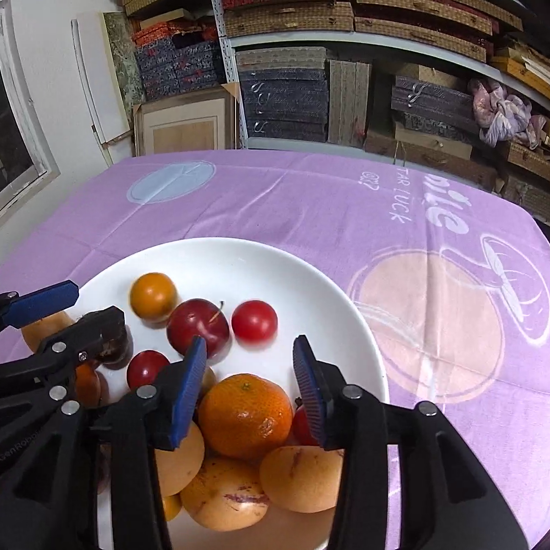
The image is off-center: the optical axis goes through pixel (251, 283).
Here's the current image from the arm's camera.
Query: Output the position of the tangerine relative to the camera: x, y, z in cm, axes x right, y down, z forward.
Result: (-0.1, 6.3, 10.6)
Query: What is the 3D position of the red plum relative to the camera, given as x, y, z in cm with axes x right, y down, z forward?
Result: (-3.0, 3.1, 15.6)
